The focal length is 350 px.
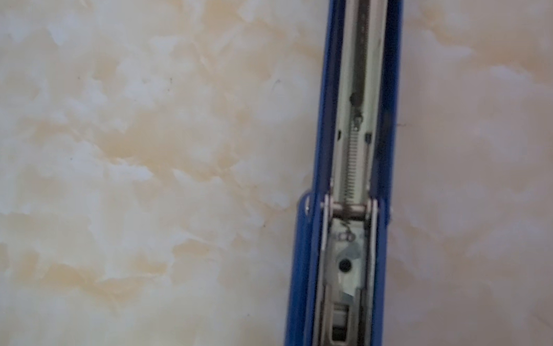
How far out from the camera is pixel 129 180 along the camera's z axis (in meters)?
0.140

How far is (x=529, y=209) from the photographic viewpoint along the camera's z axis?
12.2 cm

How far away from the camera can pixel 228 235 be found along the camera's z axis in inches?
5.23

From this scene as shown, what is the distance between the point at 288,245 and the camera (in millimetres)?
130

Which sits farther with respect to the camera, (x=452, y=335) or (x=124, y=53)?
(x=124, y=53)

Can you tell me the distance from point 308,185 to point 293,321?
46 mm

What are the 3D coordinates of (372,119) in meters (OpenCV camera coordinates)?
(0.029, -0.015, 0.108)

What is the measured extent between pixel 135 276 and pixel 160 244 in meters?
0.015

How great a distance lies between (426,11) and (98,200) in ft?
0.472

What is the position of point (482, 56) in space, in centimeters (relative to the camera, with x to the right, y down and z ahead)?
(7.7, -4.1, 13.1)

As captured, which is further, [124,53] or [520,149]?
[124,53]

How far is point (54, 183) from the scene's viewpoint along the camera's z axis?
14.3 cm

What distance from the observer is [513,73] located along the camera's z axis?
12.9 cm

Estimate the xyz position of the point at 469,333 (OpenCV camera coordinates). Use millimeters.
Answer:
(69, 53, 119)

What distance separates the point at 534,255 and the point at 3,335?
0.201 meters

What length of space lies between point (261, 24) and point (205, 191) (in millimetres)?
65

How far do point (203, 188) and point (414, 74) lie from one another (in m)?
0.090

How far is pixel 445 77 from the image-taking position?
13.2 centimetres

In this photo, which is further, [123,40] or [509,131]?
[123,40]

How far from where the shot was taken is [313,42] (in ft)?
0.456

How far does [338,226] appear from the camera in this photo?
4.14 inches
